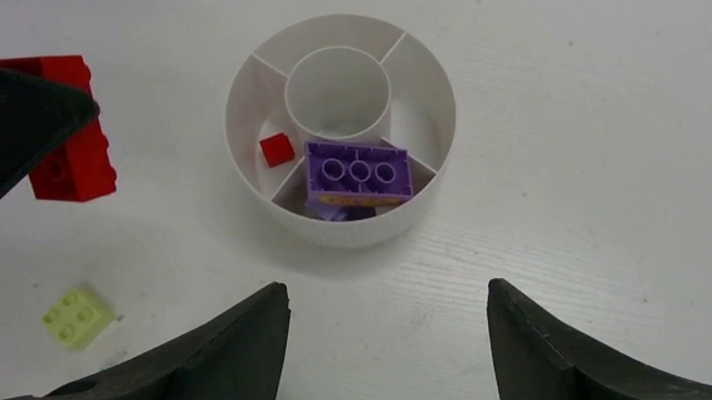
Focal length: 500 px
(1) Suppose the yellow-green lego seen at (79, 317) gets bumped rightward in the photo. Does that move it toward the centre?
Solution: Yes
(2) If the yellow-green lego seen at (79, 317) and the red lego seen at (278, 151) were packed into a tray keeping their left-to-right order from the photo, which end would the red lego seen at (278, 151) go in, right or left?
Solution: Right
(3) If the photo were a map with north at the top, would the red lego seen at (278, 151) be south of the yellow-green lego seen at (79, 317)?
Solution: No
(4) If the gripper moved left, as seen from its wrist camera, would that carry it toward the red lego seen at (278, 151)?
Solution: Yes
